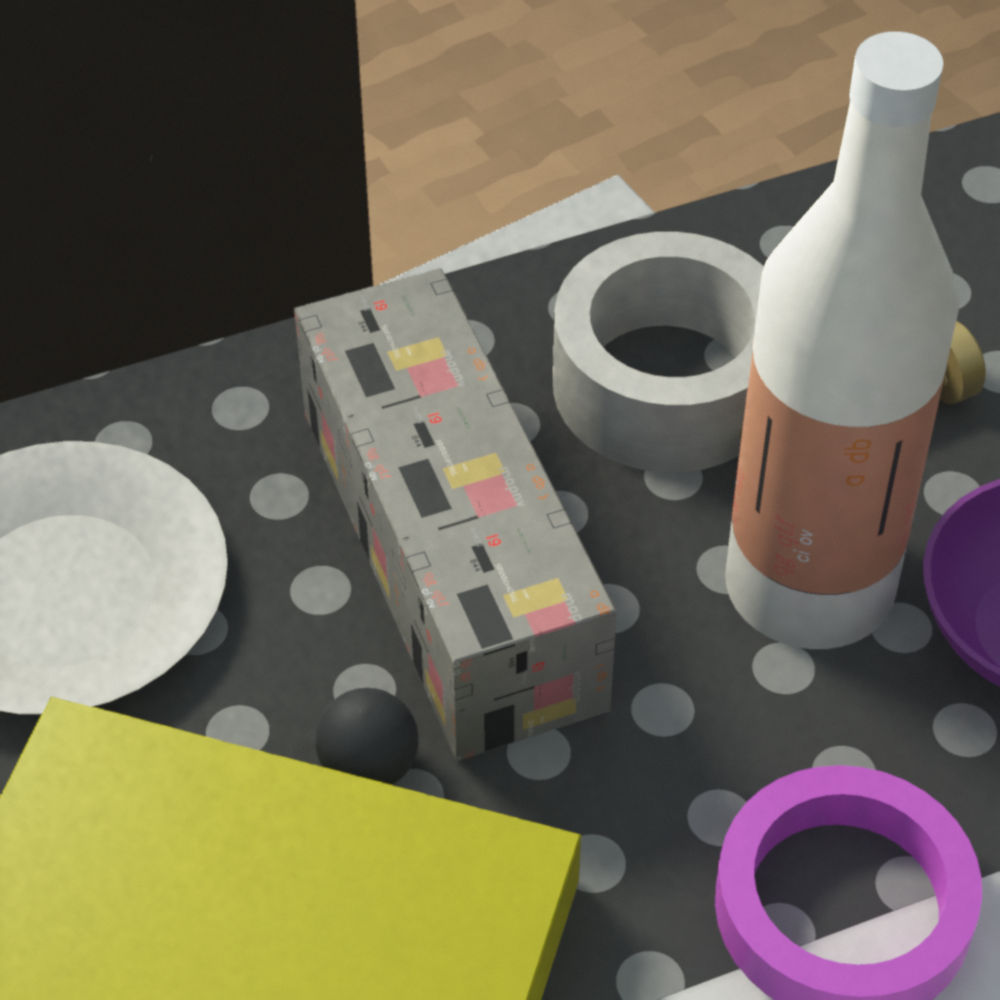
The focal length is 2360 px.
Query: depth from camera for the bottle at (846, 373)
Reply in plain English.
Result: From where the picture was taken, the bottle at (846, 373) is about 88.8 centimeters away.
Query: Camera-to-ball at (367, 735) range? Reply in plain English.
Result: Along the camera's viewing axis, the ball at (367, 735) is 95.4 centimeters out.
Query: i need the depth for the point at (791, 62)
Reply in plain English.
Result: The point at (791, 62) has a depth from the camera of 255.9 centimeters.
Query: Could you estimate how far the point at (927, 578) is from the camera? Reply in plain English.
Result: The point at (927, 578) appears at a camera distance of 100.4 centimeters.
